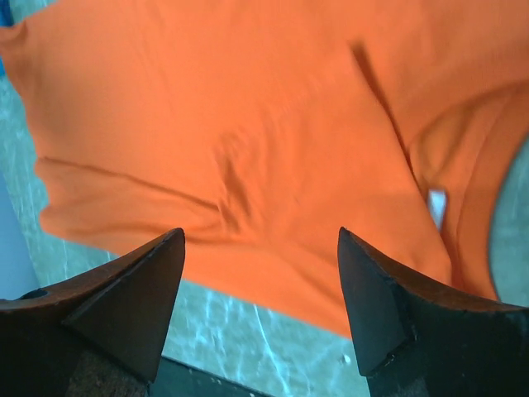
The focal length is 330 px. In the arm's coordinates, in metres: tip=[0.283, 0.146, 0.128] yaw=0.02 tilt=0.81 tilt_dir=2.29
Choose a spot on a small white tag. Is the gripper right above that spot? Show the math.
Small white tag: pixel (436, 196)
Going straight down, the gripper lands at: (352, 186)
Gap right in the picture: about 0.056 m
Gap up in the picture: about 0.001 m
Picture right, in the arm's axes = (cos(yaw), sin(yaw)) = (cos(0.02), sin(0.02)) = (1.000, 0.020)
Picture up, in the arm's axes = (-sin(yaw), cos(yaw)) = (-0.020, 1.000)
Move = gap right * picture right + gap up * picture up = 0.056 * (1.000, 0.020) + 0.001 * (-0.020, 1.000) = (0.056, 0.002) m
New position = tip + move = (0.283, 0.146) + (0.056, 0.002) = (0.339, 0.148) m
Length of the move = sqrt(0.056^2 + 0.002^2) = 0.056 m
Lined up (within 0.02 m)? 0.056 >= 0.02, so no
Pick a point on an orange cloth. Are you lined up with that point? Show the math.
Orange cloth: pixel (259, 127)
Going straight down, the gripper lands at: (352, 186)
Gap right in the picture: about -0.084 m
Gap up in the picture: about 0.039 m
Picture right, in the arm's axes = (cos(yaw), sin(yaw)) = (cos(0.02), sin(0.02)) = (1.000, 0.020)
Picture up, in the arm's axes = (-sin(yaw), cos(yaw)) = (-0.020, 1.000)
Move = gap right * picture right + gap up * picture up = -0.084 * (1.000, 0.020) + 0.039 * (-0.020, 1.000) = (-0.085, 0.037) m
New position = tip + move = (0.283, 0.146) + (-0.085, 0.037) = (0.198, 0.183) m
Length of the move = sqrt((-0.085)^2 + 0.037^2) = 0.093 m
Lined up (within 0.02 m)? 0.093 >= 0.02, so no
